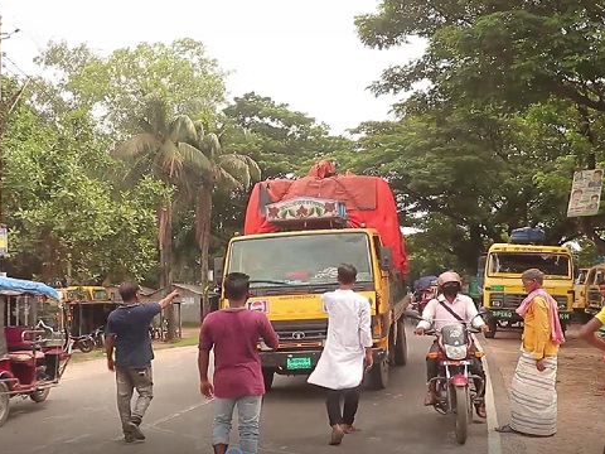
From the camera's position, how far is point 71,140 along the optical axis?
68.4ft

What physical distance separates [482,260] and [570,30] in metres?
11.5

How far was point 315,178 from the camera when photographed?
12.4 metres

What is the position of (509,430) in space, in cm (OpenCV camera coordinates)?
(217, 213, 799)

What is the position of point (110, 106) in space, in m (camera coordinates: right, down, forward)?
(-9.37, -5.87, 36.97)

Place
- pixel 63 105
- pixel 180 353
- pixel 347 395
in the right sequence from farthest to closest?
pixel 63 105, pixel 180 353, pixel 347 395

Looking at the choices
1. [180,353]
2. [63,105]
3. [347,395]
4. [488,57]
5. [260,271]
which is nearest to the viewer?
[347,395]

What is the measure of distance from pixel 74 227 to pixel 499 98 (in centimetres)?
1072

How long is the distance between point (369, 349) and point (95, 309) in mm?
17122

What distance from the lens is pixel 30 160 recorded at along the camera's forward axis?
1839 centimetres

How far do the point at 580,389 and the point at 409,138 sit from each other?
20.4 m

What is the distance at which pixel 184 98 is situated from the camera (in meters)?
37.9

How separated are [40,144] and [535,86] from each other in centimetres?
1287

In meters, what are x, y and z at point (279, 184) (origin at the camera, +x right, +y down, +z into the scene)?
(-0.38, -0.69, 12.47)

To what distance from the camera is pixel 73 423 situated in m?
8.98

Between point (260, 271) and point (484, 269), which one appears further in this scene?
point (484, 269)

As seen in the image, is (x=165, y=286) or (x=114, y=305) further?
(x=165, y=286)

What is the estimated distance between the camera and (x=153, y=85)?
3712cm

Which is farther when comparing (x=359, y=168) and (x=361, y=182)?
(x=359, y=168)

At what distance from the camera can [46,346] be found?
10.2 meters

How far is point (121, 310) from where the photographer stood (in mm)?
7674

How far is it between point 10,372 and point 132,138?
1969cm

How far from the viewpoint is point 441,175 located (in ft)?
95.1
